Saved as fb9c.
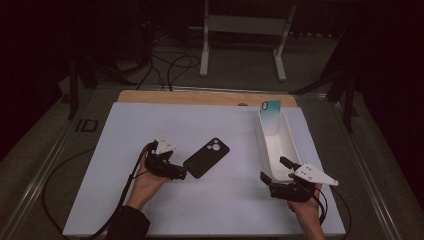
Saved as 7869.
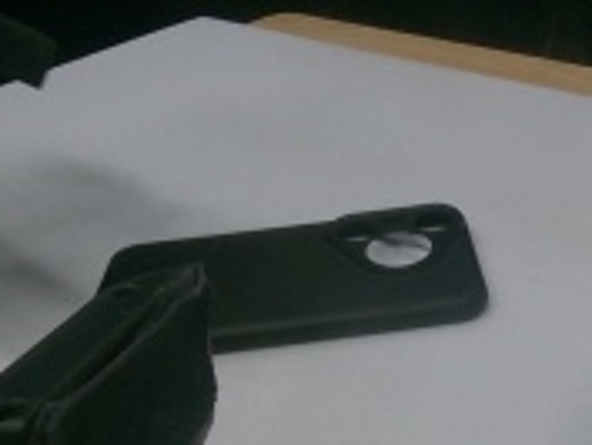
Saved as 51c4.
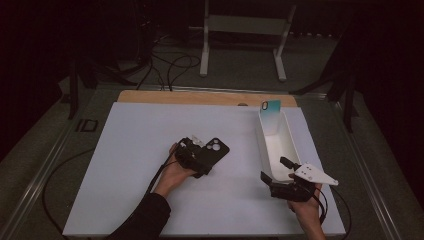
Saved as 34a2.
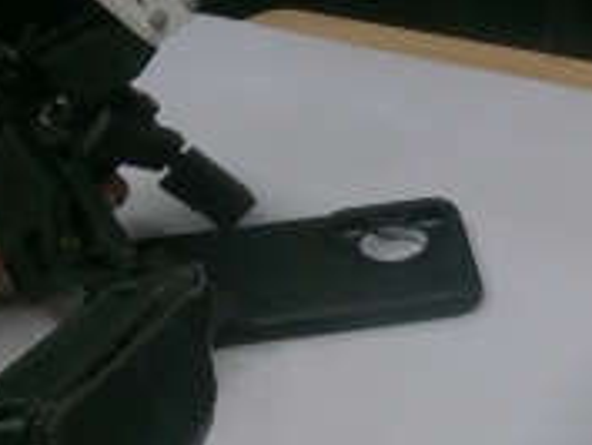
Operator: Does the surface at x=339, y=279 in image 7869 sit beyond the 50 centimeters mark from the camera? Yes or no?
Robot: no
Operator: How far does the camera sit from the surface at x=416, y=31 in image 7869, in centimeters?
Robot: I'd say 163.9 centimeters.
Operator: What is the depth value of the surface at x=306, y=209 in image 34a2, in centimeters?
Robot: It's roughly 37.6 centimeters from the lens.
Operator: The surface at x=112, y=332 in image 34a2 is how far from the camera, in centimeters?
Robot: I'd say 8.0 centimeters.
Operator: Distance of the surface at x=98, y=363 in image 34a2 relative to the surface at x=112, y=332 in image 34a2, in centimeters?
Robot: I get 0.5 centimeters.
